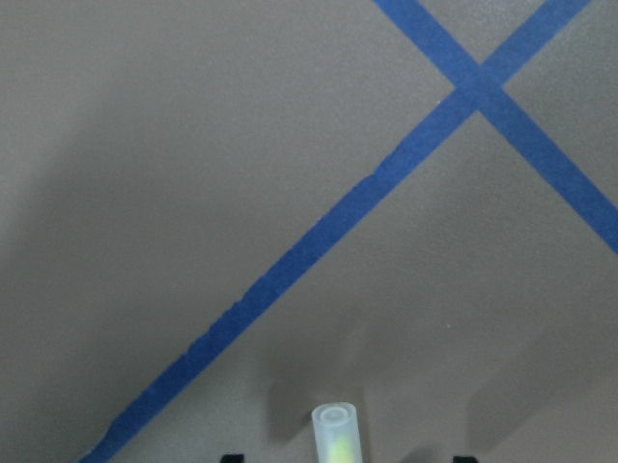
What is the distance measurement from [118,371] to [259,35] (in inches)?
5.28

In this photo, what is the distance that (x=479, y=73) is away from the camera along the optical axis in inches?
5.79

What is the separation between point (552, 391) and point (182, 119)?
0.164 metres

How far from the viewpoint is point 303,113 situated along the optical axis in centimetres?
15.3

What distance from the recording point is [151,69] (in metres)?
0.155

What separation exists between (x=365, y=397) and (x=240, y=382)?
0.153 feet

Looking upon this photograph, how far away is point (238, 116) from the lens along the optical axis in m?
0.155

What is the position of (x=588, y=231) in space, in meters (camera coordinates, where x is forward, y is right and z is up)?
(0.151, 0.095, -0.001)

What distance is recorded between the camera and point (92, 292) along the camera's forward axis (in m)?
0.167

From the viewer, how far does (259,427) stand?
0.554 ft

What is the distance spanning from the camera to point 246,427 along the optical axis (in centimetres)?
16.9

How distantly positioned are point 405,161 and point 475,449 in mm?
109

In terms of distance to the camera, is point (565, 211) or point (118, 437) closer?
point (565, 211)

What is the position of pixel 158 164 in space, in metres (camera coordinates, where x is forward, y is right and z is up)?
(0.159, -0.054, 0.023)

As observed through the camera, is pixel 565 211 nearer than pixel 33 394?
Yes

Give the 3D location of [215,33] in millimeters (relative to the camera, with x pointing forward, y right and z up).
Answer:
(152, -32, 67)

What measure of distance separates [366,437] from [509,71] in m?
0.139

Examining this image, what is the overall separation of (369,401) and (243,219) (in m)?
0.081

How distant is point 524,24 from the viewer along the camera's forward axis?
14.4cm

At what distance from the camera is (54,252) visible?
6.53 inches
